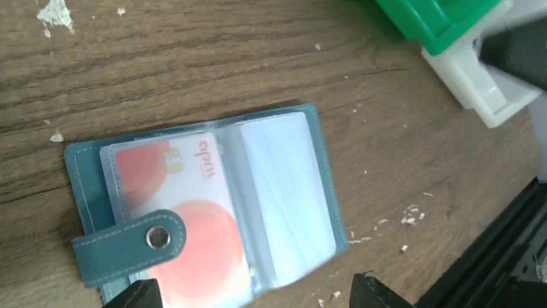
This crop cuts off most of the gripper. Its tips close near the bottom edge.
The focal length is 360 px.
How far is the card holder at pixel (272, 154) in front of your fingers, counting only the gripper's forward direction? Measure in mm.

126 millimeters

